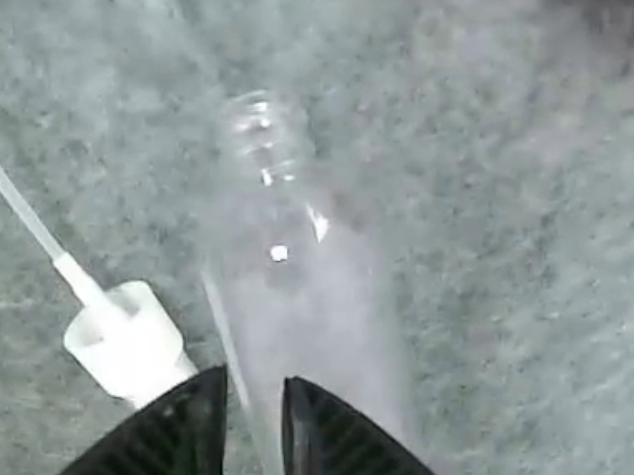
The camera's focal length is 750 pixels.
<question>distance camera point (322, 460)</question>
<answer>Roughly 11.1 centimeters.</answer>
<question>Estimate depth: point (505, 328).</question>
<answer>Roughly 21.3 centimeters.</answer>
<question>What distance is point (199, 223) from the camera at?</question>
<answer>Roughly 18.2 centimeters.</answer>
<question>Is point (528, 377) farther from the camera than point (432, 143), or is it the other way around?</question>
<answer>Point (528, 377).</answer>
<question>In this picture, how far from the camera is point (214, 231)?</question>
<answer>Roughly 18.3 centimeters.</answer>
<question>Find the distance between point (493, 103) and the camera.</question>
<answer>Roughly 18.6 centimeters.</answer>
